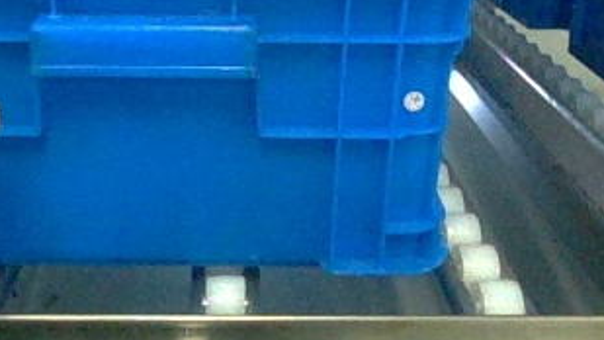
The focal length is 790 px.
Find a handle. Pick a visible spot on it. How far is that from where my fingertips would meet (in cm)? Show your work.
Where the fingertips would meet: pixel (296, 285), depth ~ 10.1 cm
Handle: pixel (71, 45), depth ~ 36.0 cm
Forward = object depth - fingertip depth = 36.0 - 10.1 = 25.9 cm
Right of the fingertips ~ -8.0 cm
Down from the fingertips ~ -5.2 cm
Distance = sqrt(forward**2 + right**2 + down**2) = sqrt(25.9**2 + (-8.0)**2 + (-5.2)**2) = 27.6 cm
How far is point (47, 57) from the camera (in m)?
0.36
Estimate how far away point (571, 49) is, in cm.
79.7
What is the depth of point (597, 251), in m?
0.48
